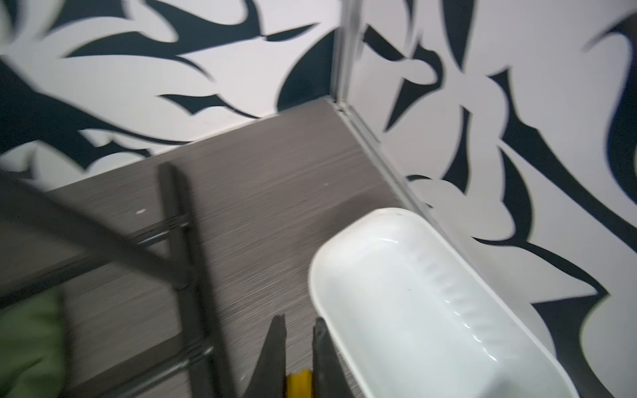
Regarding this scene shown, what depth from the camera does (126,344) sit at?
0.27 m

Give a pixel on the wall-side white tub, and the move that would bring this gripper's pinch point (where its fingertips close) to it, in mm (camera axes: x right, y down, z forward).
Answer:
(396, 275), offset (120, 43, 204)

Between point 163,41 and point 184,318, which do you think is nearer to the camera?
point 184,318

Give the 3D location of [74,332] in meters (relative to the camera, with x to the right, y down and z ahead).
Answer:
(-0.291, 0.154, 0.279)

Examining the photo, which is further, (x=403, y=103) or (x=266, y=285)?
(x=403, y=103)

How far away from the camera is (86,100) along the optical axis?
333 millimetres

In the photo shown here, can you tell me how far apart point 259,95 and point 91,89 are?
10.01 inches

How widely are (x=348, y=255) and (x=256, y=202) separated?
0.540 feet

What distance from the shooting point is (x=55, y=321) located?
0.916ft

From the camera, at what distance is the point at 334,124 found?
449mm

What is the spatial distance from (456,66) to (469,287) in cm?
24.5

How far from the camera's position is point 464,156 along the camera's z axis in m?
0.30

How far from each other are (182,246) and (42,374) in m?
0.18

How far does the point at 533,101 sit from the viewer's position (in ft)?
0.70

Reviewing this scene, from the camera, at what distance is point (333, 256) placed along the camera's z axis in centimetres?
29.1

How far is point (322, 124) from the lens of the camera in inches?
17.62

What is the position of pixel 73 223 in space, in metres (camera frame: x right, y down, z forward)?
(-0.129, 0.011, 0.123)

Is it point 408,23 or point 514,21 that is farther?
point 408,23
